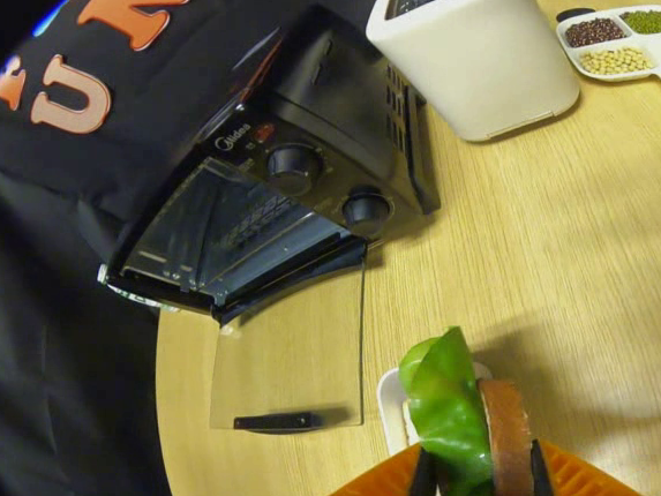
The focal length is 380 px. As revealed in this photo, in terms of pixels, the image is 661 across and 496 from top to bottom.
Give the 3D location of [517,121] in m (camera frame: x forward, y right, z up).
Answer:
(0.275, 0.145, 0.128)

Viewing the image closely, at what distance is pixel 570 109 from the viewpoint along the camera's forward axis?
27.0cm

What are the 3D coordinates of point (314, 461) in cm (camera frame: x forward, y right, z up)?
(32.8, -3.6, -23.9)

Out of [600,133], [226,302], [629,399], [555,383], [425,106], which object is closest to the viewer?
[629,399]

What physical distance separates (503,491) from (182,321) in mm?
665

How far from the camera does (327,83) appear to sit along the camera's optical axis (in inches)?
10.51

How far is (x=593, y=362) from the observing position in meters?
0.19

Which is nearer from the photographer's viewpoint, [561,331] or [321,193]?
[561,331]

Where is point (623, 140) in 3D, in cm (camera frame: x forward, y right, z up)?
(22.5, 21.9, 11.1)

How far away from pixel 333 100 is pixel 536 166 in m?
0.17

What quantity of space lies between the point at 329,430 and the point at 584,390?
0.787 feet

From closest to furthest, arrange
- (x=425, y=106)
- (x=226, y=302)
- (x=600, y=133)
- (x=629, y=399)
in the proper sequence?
(x=629, y=399) → (x=600, y=133) → (x=425, y=106) → (x=226, y=302)

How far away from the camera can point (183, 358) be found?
0.62 meters

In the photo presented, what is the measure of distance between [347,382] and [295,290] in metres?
0.14

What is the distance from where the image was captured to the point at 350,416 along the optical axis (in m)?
0.31

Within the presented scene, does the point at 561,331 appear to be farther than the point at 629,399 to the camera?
Yes

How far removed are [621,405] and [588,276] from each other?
0.10m

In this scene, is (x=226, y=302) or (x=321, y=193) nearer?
(x=321, y=193)

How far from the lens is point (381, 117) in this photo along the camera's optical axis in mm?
312

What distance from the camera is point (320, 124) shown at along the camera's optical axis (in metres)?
0.24

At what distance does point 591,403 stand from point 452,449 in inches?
5.49

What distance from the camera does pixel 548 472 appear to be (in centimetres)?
8.5

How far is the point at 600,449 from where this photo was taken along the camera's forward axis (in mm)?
159
